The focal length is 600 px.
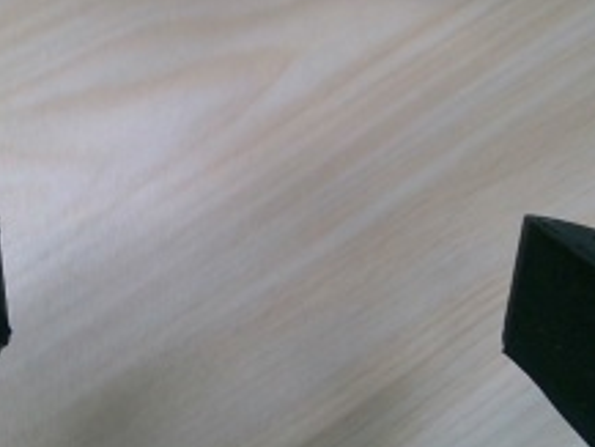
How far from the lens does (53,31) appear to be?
0.154m

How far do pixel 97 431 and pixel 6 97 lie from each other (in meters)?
0.087

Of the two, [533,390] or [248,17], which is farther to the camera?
[248,17]

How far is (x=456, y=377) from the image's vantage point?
5.09 inches

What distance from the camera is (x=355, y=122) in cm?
15.3

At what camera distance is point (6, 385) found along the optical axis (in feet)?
0.381

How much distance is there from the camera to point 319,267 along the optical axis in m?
0.136

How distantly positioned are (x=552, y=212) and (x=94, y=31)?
124 mm

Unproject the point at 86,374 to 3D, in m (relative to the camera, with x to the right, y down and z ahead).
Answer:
(-0.044, 0.032, 0.120)

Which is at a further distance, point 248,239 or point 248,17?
point 248,17

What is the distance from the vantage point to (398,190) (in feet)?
0.479

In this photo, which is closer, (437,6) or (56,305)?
(56,305)

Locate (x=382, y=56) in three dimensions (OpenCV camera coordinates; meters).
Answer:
(0.022, -0.044, 0.162)

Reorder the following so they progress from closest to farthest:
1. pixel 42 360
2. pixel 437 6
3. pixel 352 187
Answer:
pixel 42 360 → pixel 352 187 → pixel 437 6

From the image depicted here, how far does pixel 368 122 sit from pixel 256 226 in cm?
4.0

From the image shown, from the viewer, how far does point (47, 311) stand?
124mm

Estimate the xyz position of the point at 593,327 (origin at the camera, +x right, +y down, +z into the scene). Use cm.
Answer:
(3.7, 1.3, 8.3)

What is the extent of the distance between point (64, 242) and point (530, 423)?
0.105 m

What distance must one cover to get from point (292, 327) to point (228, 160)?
0.043 meters

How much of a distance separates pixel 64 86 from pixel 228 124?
45mm

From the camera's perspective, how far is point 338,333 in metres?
0.130

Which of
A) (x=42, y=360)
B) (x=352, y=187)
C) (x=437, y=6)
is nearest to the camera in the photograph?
(x=42, y=360)

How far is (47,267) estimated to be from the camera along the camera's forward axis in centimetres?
12.8
